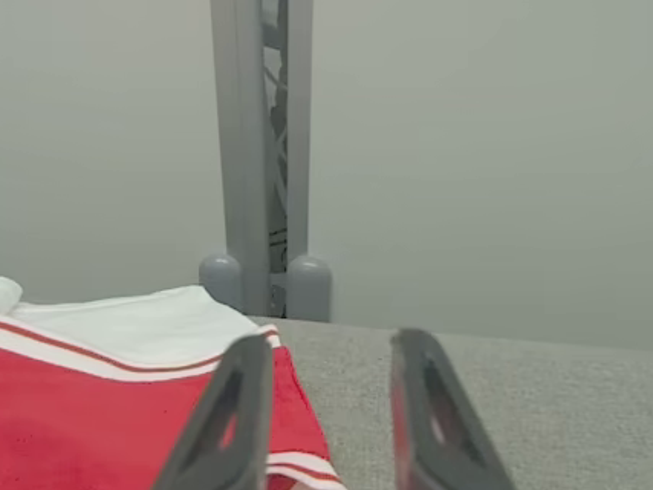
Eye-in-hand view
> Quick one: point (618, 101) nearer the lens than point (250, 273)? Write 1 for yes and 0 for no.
1
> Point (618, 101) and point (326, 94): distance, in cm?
20.7 cm.
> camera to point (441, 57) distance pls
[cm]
54.3 cm.
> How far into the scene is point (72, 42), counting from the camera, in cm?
56.8 cm.
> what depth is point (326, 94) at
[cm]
56.8 cm.
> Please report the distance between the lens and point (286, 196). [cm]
61.6 cm.
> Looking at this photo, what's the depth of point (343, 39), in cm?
54.9 cm.
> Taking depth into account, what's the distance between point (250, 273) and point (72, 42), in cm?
22.3 cm.
